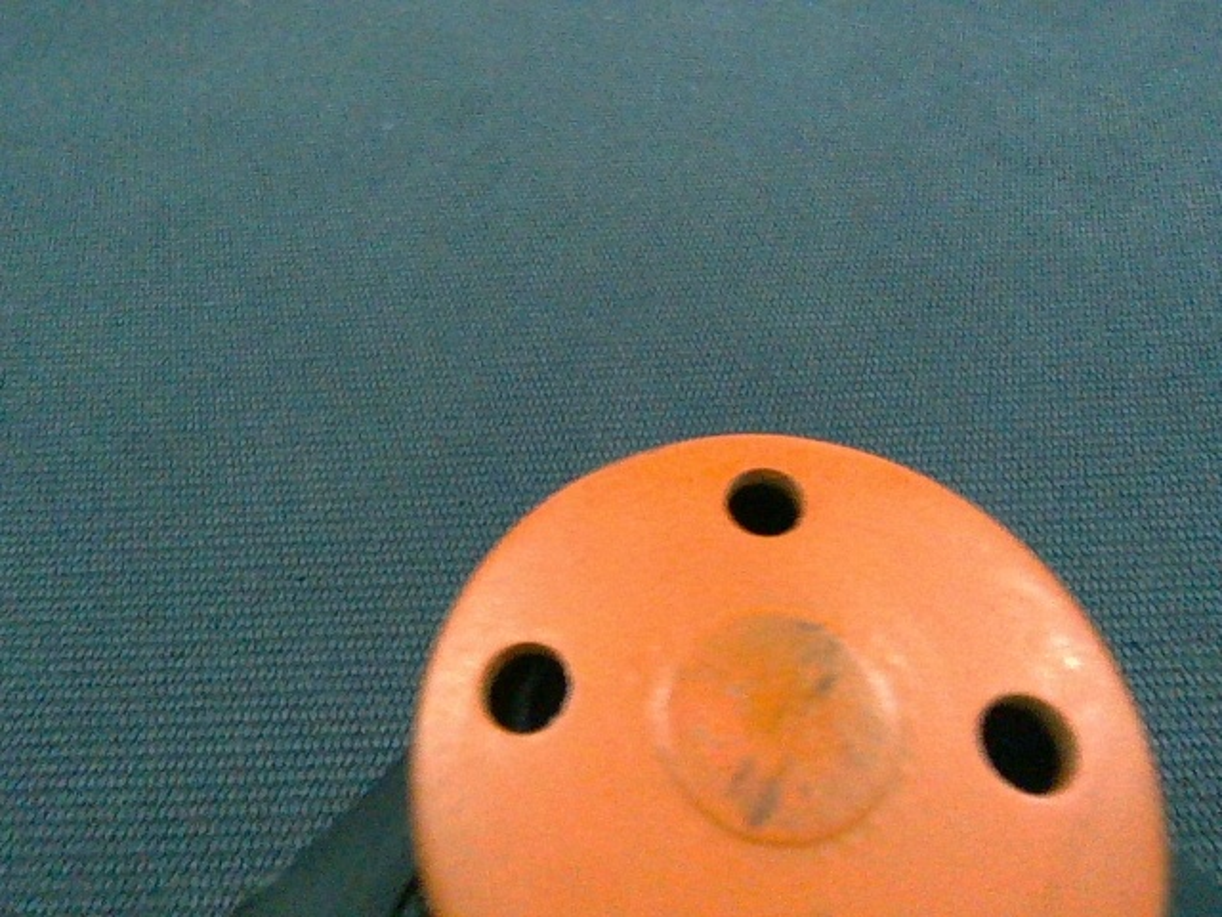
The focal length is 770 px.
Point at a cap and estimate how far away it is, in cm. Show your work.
Pixel: (793, 700)
Opposite edges: (426, 676), (1121, 676)
Size in the image = 1121 − 426 = 695 px
Actual size ≈ 6.2 cm
Distance = focal length × actual size / size in the image = 770 × 6.2 / 695 = 6.9 cm
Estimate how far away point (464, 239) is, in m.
0.21
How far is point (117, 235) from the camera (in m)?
0.22
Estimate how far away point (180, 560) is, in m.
0.15
